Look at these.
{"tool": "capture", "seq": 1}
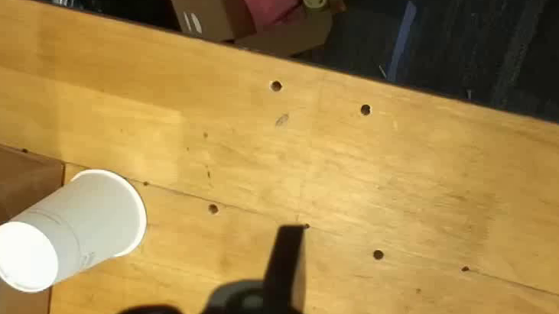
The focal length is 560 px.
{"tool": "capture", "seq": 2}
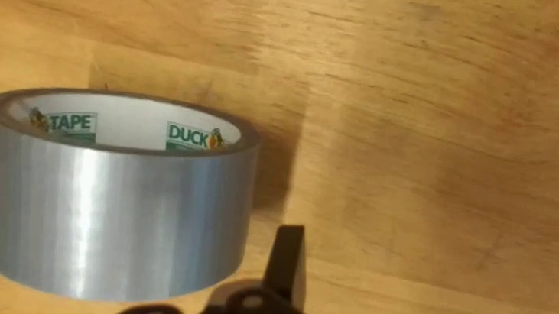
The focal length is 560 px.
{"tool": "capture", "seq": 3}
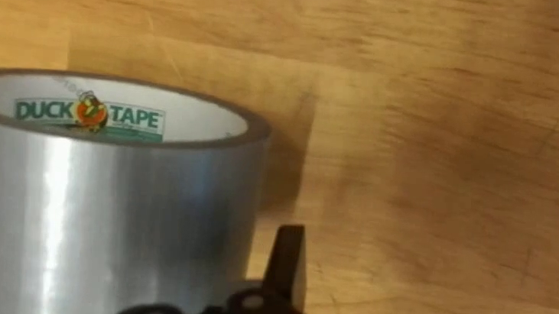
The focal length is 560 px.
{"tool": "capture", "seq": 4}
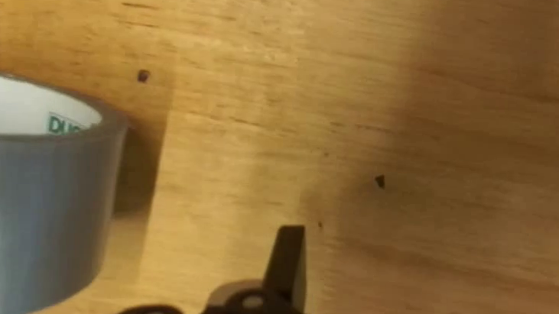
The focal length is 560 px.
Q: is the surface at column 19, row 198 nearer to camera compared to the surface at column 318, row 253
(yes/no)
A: yes
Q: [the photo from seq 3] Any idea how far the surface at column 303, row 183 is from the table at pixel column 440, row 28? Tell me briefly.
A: Around 7.6 cm, point to point.
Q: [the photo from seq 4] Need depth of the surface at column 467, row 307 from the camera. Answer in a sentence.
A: It's about 20.5 cm away.
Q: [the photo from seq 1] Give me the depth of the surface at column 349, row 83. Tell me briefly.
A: Maybe 47.9 cm.
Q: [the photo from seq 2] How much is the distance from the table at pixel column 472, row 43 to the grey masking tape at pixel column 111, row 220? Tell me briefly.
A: About 15.0 cm apart.
